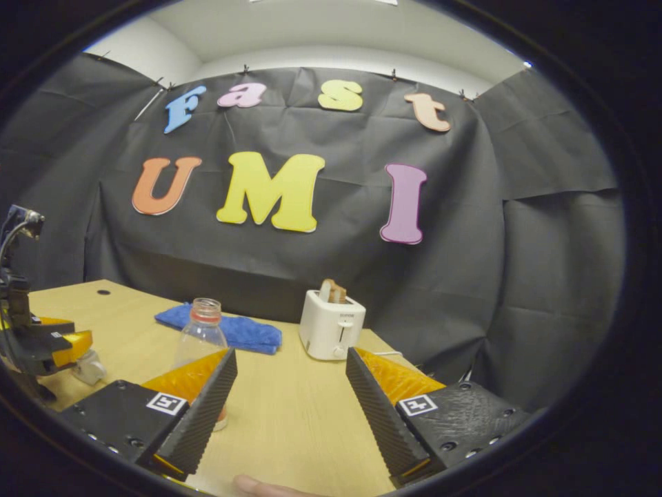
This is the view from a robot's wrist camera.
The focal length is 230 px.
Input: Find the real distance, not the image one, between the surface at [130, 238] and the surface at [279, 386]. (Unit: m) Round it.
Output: 0.89 metres
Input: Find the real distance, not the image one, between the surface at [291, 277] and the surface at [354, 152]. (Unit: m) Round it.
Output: 0.55 metres
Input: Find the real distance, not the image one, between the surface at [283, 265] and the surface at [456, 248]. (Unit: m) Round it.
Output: 0.58 metres
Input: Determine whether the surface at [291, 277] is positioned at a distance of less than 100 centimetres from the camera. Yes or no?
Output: yes
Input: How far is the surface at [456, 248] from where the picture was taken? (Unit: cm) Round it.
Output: 67 centimetres
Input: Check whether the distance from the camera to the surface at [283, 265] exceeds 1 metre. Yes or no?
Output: no
